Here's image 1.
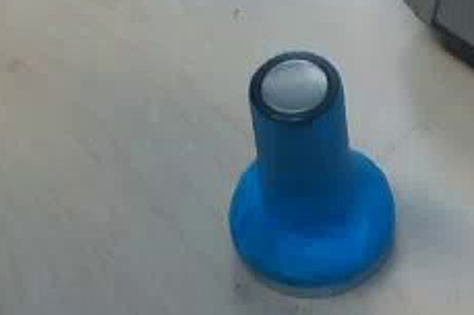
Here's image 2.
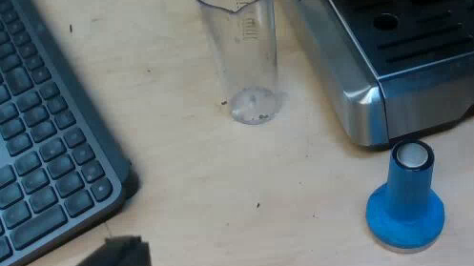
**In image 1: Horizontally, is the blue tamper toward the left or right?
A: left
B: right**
B

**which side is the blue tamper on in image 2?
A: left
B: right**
B

